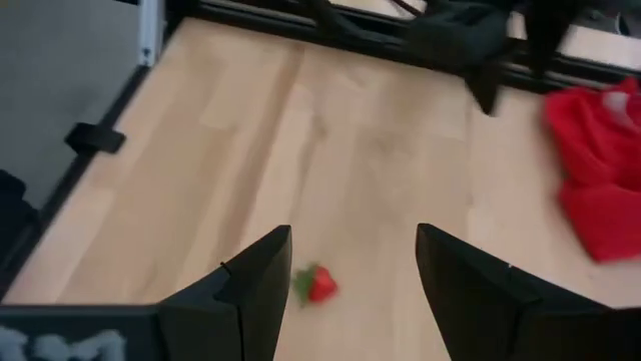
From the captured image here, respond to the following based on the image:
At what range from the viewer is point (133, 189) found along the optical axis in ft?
1.120

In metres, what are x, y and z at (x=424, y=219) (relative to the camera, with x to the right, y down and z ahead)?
(0.113, 0.040, 0.357)

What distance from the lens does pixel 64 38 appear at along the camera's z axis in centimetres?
45.0

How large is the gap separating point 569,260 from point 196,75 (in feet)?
1.620

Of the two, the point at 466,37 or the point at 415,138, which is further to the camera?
the point at 415,138

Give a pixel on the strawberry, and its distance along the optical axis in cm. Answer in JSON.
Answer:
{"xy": [315, 284], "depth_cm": 28.6}

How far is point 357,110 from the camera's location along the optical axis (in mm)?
421

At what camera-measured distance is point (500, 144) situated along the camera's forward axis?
0.418m

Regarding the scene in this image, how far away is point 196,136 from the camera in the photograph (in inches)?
14.92

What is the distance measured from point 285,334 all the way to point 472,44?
0.875ft

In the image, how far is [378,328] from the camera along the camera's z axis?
300 millimetres

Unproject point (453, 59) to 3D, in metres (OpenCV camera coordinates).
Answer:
(0.077, -0.072, 0.189)

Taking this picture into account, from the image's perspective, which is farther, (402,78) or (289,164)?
(402,78)

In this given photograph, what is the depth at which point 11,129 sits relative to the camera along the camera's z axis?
1.206ft

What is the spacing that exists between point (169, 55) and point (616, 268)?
23.48 inches

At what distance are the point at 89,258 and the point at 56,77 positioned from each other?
26.7cm

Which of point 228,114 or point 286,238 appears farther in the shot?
point 228,114

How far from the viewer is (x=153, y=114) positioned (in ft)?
1.271
